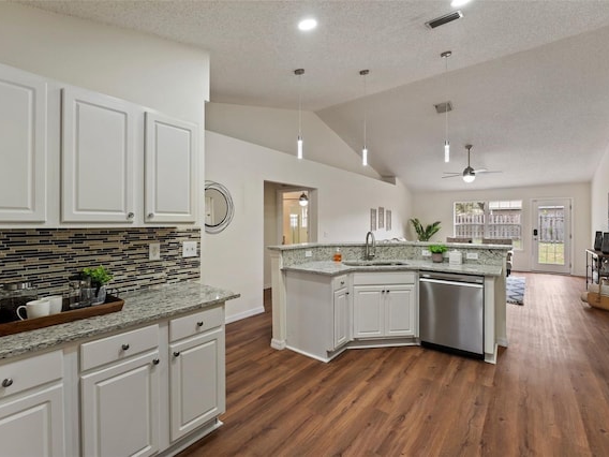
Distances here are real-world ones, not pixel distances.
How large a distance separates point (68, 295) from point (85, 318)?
240 millimetres

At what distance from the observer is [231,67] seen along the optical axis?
3.11m

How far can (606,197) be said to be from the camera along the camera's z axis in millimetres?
6191

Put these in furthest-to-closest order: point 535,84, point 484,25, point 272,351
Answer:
point 535,84, point 272,351, point 484,25

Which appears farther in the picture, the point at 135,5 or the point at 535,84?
the point at 535,84

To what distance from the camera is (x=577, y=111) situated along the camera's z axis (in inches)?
199

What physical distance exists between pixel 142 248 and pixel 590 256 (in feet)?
29.3

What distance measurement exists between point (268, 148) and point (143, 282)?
128 inches

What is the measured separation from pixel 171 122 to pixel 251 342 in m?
2.47

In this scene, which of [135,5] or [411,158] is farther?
[411,158]

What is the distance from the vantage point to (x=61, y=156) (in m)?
1.61

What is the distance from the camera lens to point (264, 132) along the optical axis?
517 centimetres

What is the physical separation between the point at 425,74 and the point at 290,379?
348cm

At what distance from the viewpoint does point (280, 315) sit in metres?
3.39

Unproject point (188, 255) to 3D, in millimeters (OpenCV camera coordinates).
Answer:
(-930, 218, 2536)

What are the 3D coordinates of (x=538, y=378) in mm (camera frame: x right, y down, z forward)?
(1998, 1278, 2803)

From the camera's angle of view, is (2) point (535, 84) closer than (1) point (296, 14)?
No

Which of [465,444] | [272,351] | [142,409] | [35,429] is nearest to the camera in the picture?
[35,429]

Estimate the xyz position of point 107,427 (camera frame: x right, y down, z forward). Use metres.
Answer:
(-0.93, 0.94, 1.49)

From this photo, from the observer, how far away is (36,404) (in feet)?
4.21

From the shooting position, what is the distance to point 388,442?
1988 mm

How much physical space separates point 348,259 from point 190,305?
236 centimetres

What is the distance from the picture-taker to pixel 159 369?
1.69 meters
